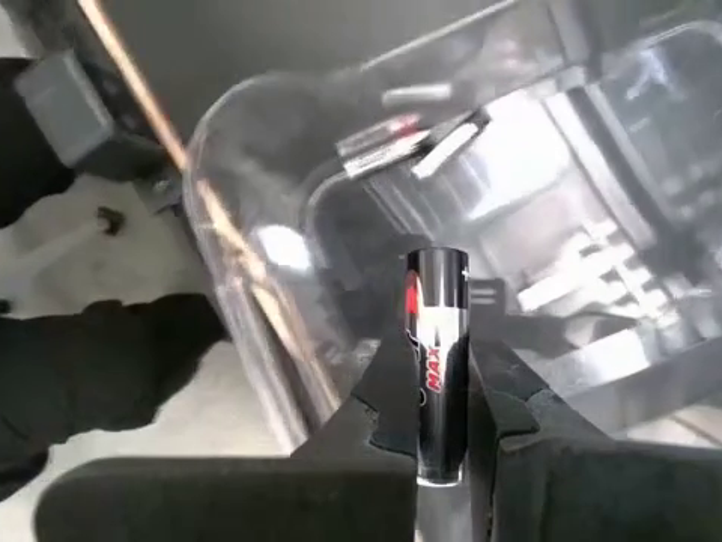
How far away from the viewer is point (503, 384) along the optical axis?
77mm

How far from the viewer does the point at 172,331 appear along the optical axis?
0.593 metres

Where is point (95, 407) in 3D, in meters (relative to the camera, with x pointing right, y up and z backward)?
(-0.265, -0.136, -0.486)

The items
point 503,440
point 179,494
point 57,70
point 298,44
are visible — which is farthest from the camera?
point 298,44

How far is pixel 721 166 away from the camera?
0.749 feet

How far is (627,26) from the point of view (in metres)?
0.233

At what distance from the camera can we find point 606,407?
0.765 ft

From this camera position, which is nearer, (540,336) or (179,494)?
(179,494)

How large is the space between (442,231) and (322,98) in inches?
3.60

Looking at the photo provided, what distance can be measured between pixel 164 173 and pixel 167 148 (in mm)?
13

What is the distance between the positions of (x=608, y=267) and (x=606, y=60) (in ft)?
0.330

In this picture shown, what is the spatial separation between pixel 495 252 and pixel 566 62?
100 mm

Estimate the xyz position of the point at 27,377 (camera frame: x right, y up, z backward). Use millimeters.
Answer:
(-315, -100, -460)

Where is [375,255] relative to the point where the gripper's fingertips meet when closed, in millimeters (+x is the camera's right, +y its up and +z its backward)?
(-5, 27, -137)

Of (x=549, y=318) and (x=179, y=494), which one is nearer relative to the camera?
(x=179, y=494)

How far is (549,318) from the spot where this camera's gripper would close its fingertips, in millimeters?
148

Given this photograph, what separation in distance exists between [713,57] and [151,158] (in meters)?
0.275

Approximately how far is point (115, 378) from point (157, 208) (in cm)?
31.8

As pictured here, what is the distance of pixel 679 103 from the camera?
0.230 metres

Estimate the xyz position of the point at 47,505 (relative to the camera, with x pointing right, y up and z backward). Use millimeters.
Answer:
(-23, -17, -36)

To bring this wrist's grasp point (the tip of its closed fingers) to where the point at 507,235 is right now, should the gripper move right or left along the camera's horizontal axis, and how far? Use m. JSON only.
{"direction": "right", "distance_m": 0.059}

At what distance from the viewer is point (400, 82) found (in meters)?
0.245

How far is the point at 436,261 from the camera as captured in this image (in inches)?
3.93

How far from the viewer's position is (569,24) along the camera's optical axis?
0.237 meters

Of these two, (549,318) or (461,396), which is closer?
(461,396)

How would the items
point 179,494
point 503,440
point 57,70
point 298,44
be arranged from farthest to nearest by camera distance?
1. point 298,44
2. point 57,70
3. point 503,440
4. point 179,494

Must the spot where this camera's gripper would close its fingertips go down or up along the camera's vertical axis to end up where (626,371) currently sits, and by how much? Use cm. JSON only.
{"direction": "down", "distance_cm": 3.0}
